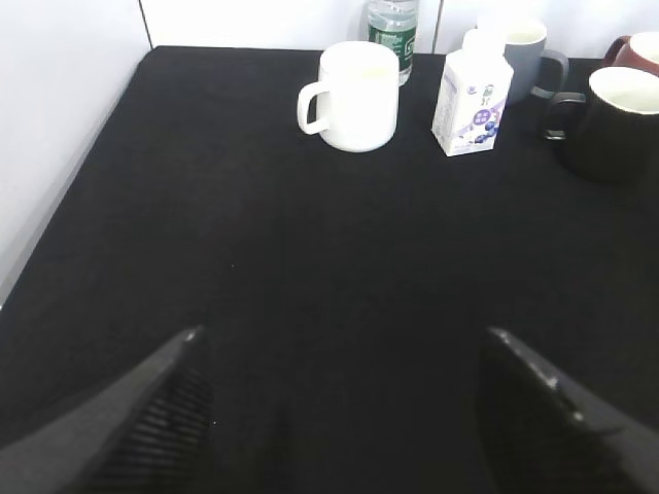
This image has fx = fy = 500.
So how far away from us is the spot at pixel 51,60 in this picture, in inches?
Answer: 19.4
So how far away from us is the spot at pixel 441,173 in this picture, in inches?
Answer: 20.5
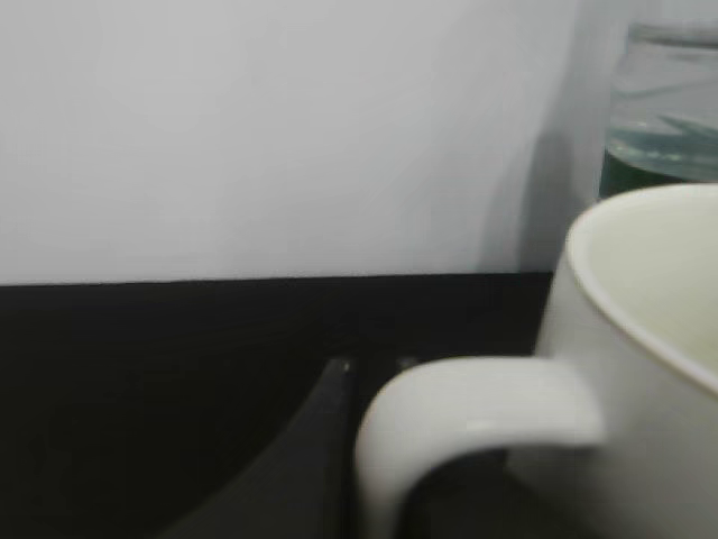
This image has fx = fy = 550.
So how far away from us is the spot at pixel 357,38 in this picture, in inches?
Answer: 9.0
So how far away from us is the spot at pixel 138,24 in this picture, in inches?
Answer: 8.9
